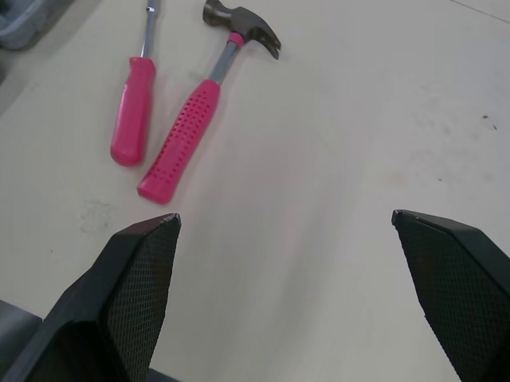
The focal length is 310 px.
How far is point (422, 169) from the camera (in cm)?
25.5
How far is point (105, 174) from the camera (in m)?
0.228
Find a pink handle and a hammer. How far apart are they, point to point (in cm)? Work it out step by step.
Pink handle: at (158, 185), depth ~ 20.7 cm
Hammer: at (247, 27), depth ~ 25.5 cm
Difference across the image ~ 14.5 cm
Depth difference = 25.5 - 20.7 = 4.8 cm
Straight-line distance = sqrt(difference across the image**2 + depth difference**2) = sqrt(14.5**2 + 4.8**2) = 15.3 cm
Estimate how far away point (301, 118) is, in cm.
25.7
